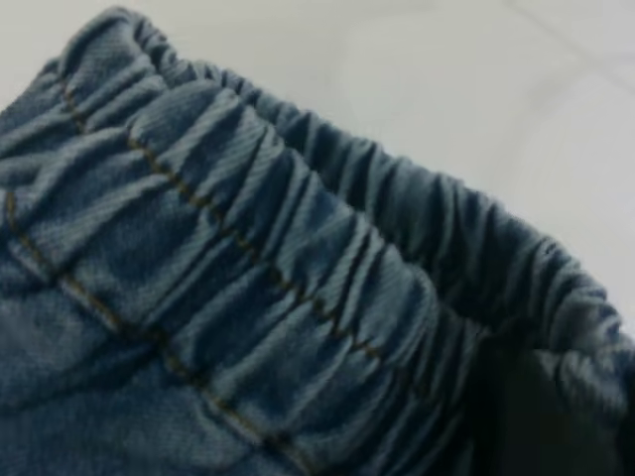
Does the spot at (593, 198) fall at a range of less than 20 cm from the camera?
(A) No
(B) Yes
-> A
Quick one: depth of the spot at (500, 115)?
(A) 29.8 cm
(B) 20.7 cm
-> A
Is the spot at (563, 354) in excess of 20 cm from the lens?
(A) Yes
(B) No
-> B
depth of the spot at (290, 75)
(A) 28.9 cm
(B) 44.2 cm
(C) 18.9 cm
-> A
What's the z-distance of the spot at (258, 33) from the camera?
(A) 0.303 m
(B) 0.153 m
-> A
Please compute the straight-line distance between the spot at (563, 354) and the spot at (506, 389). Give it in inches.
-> 0.8 in
